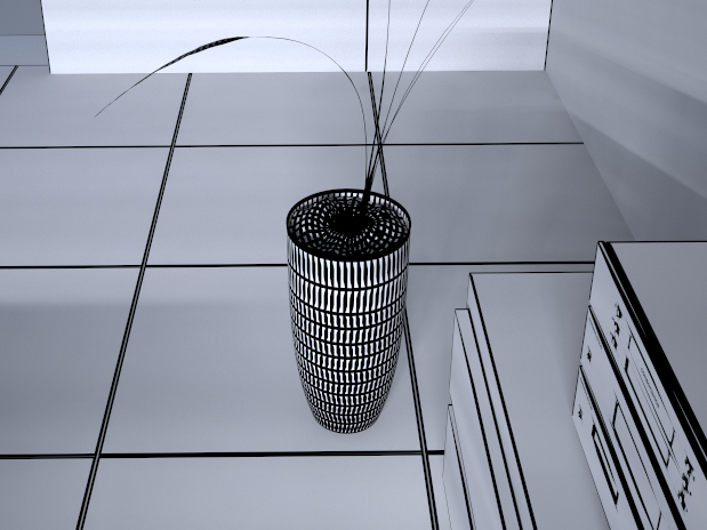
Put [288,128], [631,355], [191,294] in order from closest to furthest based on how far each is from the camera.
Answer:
[631,355]
[191,294]
[288,128]

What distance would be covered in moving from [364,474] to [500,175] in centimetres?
116

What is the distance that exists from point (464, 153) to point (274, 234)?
675mm

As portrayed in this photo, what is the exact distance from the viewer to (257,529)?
1.78 meters

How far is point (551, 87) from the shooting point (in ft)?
10.7

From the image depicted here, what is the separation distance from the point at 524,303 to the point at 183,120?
5.69 ft

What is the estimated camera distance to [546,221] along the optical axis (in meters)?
2.59

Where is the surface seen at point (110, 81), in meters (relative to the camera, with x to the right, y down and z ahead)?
(-0.81, -0.60, 3.26)

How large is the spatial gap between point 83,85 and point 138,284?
1.16m

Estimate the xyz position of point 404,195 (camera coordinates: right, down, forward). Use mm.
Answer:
(136, -185, 2685)

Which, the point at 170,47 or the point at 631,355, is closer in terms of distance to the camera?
the point at 631,355

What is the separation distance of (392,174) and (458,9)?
2.55 feet

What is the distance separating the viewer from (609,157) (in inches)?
107

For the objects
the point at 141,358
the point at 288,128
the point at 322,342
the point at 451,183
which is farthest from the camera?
the point at 288,128

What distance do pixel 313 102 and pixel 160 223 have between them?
0.81m

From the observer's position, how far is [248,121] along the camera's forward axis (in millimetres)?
3030

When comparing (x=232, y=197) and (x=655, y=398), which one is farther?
(x=232, y=197)

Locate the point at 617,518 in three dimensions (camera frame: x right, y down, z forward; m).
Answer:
(0.29, 0.27, 1.17)

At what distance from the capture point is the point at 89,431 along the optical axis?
1.96 meters

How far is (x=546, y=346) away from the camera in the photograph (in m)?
1.48

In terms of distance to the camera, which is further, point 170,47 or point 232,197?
point 170,47

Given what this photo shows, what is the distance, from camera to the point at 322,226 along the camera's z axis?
1.76 m

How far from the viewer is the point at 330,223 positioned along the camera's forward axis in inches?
69.7
